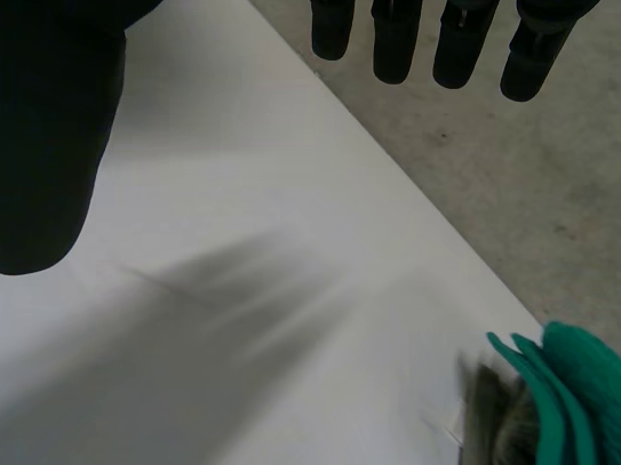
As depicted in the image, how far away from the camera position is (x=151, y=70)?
38.9 centimetres

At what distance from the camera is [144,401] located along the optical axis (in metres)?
0.198

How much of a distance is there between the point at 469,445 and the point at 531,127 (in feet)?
1.437

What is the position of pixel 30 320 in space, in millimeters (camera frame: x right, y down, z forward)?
(-119, 37, 190)

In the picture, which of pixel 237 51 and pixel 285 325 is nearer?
pixel 285 325

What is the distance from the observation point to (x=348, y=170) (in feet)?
1.735

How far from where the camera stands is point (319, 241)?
38.1 cm

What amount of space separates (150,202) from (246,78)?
0.276 m

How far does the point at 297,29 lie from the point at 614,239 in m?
0.550

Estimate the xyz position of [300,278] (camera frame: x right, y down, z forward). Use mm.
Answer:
(-8, 34, 332)

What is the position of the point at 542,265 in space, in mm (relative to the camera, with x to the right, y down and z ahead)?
(321, 46, 619)

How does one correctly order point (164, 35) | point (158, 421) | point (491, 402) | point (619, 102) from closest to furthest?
point (158, 421), point (491, 402), point (164, 35), point (619, 102)

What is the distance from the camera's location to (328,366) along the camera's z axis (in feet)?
0.950

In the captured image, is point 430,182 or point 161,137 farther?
point 430,182

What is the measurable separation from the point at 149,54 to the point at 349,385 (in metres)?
0.330

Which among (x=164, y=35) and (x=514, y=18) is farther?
(x=514, y=18)

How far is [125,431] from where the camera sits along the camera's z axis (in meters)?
0.185

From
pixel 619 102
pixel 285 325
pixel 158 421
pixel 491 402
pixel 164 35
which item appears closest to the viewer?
pixel 158 421

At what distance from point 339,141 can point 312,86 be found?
0.131 meters

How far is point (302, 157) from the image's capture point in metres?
0.472

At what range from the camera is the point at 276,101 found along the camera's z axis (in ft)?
1.723

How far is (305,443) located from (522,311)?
0.484 meters

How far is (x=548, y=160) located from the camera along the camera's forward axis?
1.933 ft
